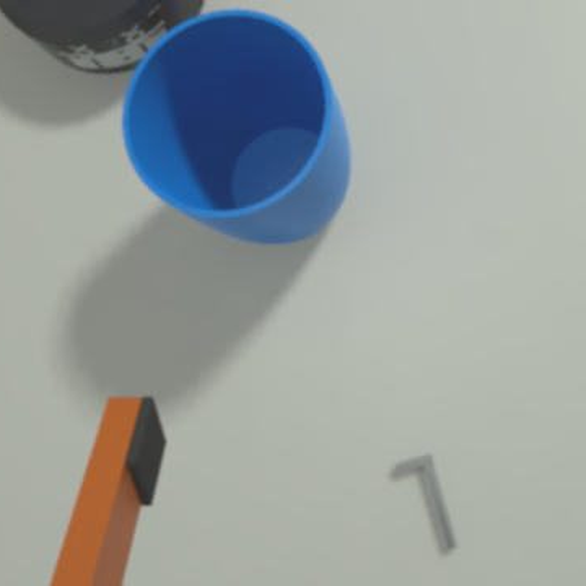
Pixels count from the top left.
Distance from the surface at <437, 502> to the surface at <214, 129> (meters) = 0.162 m
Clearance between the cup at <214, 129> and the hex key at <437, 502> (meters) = 0.091 m
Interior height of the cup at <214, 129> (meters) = 0.076 m
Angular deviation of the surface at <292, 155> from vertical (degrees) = 90°
